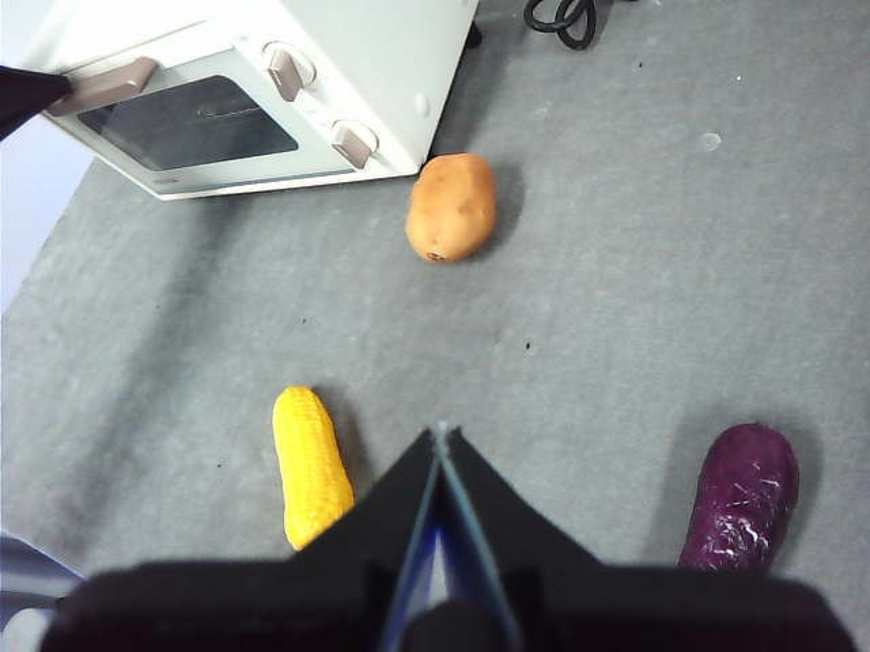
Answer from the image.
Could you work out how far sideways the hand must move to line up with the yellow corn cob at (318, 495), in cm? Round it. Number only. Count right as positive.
-8
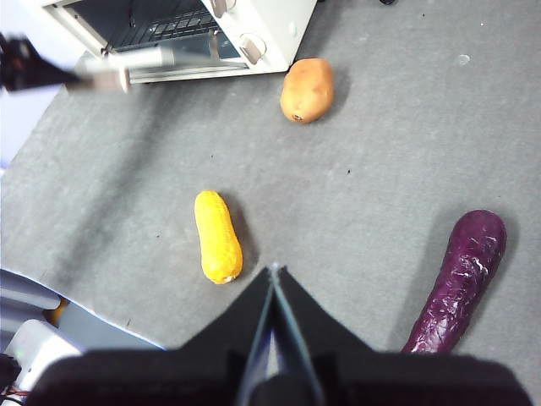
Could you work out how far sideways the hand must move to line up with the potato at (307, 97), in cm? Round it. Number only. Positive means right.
+4
